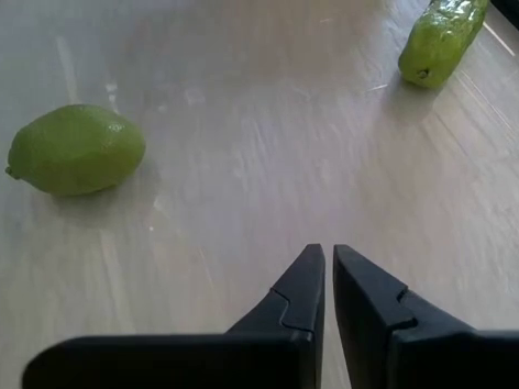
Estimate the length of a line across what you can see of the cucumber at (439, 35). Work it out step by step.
Real size ≈ 4.0 cm
Endpoints: (416, 20), (465, 51)
Size in the image = √((465 - 416)² + (51 - 20)²) = 58 px
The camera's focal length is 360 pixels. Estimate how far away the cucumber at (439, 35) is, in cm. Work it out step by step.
Distance = focal length · real size / size in the image = 360 · 4.0 / 58 = 24.8 cm
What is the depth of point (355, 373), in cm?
8.1
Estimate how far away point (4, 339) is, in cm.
16.0
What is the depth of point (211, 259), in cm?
18.9
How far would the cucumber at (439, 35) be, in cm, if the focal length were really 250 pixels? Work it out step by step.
Distance = focal length · real size / size in the image = 250 · 4.0 / 58 = 17.2 cm
